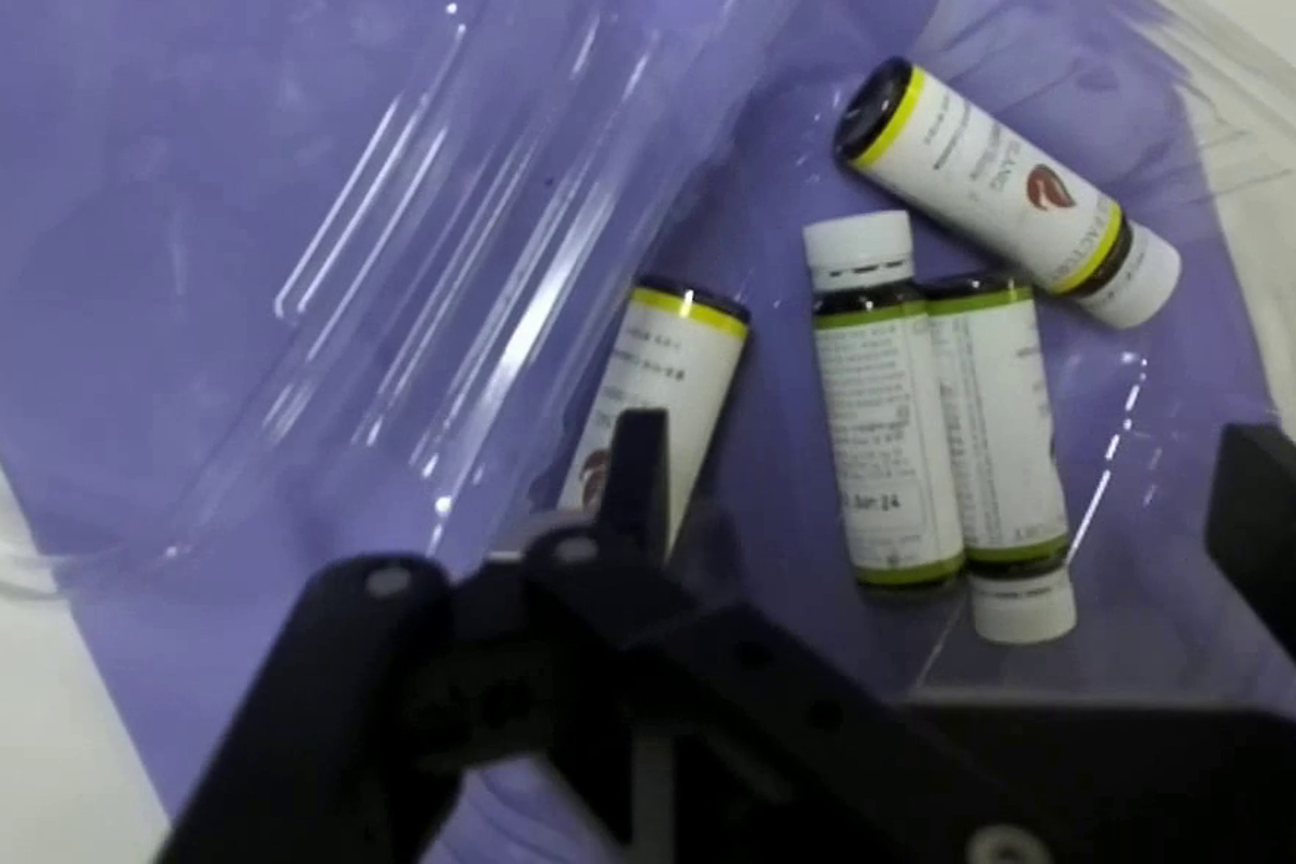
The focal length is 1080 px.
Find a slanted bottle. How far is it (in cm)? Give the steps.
Pixel: (989, 181)
Opposite edges: (855, 98), (1163, 306)
Size in the image = √((1163 − 855)² + (306 − 98)²) = 372 px
Physical size ≈ 8.2 cm
Depth = focal length × physical size / size in the image = 1080 × 8.2 / 372 = 23.8 cm
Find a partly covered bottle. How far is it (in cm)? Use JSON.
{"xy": [660, 371], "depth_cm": 20.3}
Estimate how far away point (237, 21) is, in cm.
19.9
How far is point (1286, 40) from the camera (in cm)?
26.8
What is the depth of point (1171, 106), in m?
0.258
